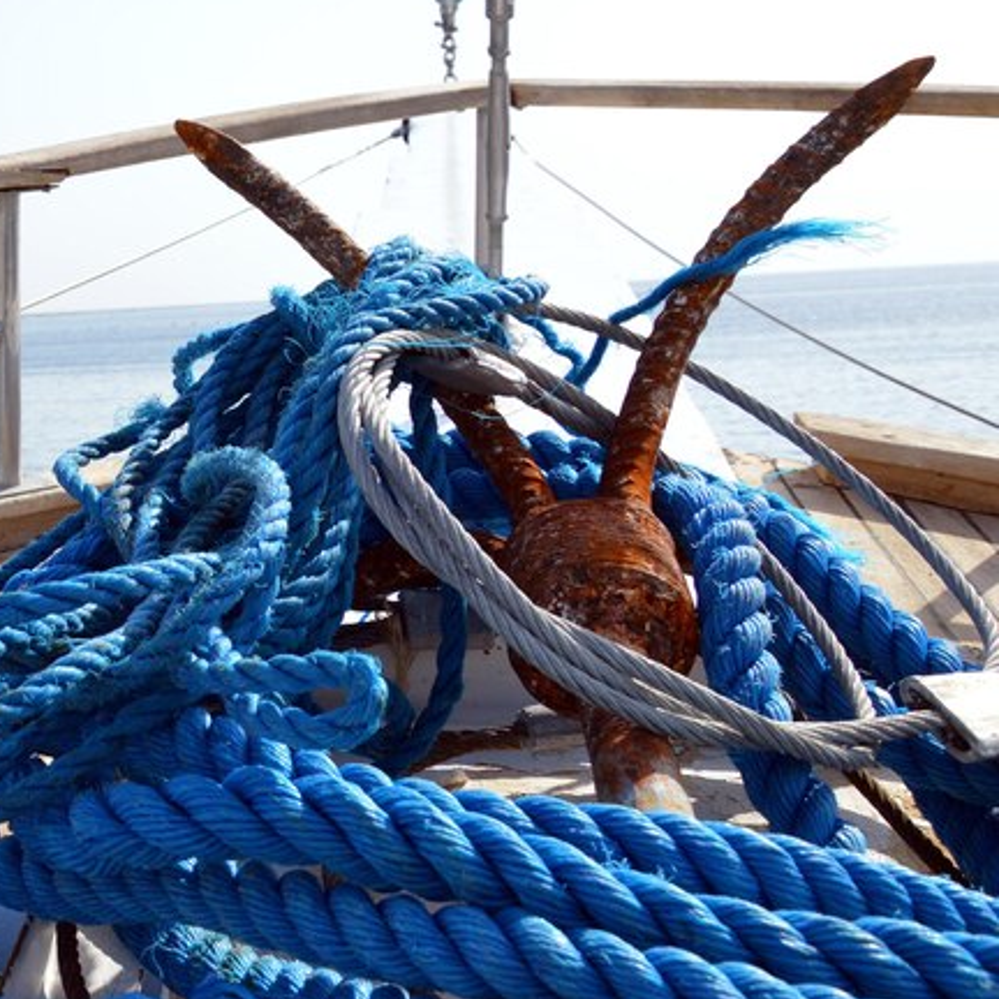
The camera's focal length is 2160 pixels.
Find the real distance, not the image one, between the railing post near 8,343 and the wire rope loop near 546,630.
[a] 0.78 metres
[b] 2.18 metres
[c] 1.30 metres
b

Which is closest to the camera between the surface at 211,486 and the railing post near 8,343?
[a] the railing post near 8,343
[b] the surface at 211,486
b

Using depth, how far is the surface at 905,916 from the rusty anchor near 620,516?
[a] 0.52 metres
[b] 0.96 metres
a

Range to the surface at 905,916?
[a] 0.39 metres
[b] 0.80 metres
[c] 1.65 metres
c

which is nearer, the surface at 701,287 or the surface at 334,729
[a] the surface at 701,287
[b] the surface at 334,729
b

